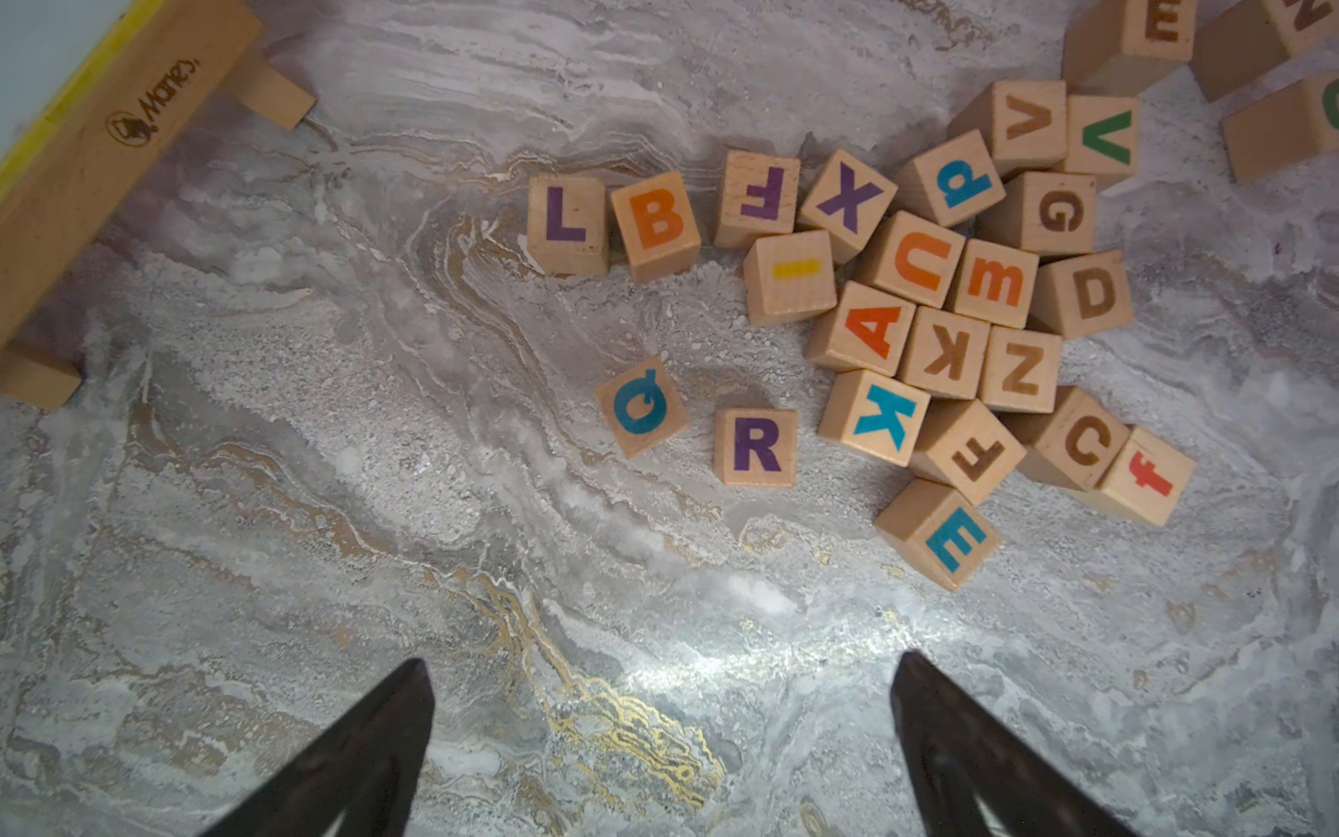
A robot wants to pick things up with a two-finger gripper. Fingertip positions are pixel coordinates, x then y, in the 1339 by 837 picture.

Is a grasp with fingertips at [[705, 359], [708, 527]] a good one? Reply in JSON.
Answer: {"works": false, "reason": "blocked"}

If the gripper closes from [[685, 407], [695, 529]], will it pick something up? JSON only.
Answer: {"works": false, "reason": "slips"}

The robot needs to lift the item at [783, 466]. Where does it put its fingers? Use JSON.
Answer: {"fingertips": [[748, 527], [748, 359]]}

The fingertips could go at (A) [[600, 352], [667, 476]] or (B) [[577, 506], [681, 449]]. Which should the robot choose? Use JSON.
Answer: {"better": "A", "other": "finger_hits_object"}

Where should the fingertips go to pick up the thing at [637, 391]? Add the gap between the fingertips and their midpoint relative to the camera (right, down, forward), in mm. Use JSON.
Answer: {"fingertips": [[593, 437], [696, 378]], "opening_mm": 52, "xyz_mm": [-9, -1, 209]}

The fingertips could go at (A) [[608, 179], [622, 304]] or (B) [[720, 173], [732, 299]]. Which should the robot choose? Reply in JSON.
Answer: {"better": "A", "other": "misses"}

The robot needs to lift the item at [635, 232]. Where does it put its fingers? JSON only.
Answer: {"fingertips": [[616, 174], [621, 310]]}

